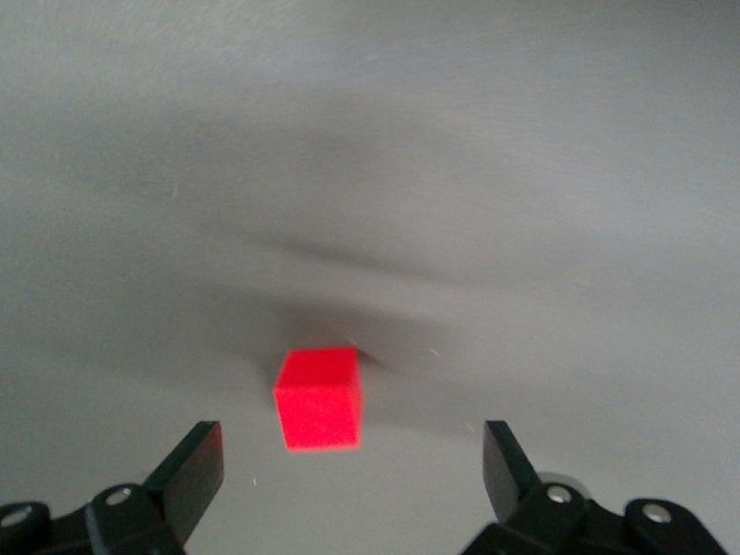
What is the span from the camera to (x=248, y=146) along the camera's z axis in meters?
0.195

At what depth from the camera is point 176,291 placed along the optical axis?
220mm

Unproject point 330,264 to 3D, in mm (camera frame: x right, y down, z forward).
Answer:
(-20, -7, 213)

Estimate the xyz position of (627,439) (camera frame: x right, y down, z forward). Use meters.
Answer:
(0.141, 0.089, 0.246)

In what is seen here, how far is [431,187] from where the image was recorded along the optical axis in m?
0.200

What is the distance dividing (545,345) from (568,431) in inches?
2.26

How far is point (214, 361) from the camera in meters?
0.233

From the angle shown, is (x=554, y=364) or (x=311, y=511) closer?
(x=554, y=364)

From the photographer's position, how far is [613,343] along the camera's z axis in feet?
0.740

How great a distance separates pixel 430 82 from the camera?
18.5 cm

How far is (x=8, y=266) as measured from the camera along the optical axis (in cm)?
21.7

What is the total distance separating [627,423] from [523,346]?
0.079 meters

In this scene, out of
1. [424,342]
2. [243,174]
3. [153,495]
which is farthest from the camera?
[424,342]

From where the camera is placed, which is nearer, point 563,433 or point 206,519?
point 563,433

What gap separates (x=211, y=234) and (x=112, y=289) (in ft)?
0.197

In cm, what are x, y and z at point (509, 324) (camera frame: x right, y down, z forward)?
(6.8, 2.2, 22.3)

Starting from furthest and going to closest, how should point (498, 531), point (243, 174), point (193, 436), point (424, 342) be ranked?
1. point (424, 342)
2. point (243, 174)
3. point (193, 436)
4. point (498, 531)

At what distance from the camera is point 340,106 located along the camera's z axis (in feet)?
0.620

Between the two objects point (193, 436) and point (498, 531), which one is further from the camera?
point (193, 436)

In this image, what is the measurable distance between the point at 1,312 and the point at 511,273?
256 millimetres

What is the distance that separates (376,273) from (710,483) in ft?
0.758

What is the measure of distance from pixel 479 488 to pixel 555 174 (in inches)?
7.12

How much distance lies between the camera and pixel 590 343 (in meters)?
0.226
